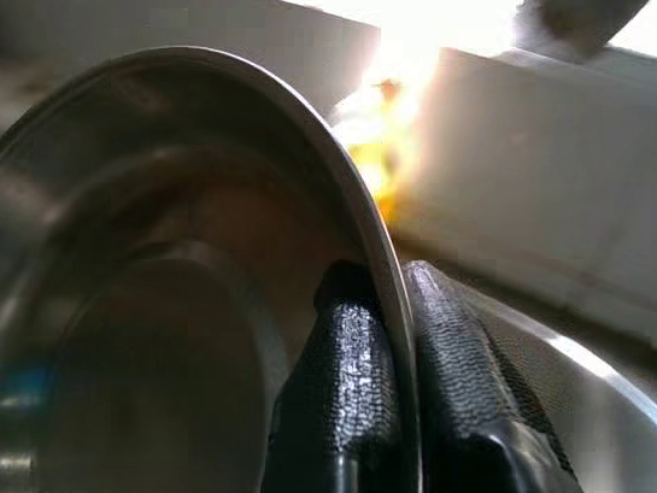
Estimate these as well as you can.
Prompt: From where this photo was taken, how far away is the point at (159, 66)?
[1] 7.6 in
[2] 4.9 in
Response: 2

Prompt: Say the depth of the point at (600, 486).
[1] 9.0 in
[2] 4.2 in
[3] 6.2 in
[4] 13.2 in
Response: 4

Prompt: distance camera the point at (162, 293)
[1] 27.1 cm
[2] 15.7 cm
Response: 2

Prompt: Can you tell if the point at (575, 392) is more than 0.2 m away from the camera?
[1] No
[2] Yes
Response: 2

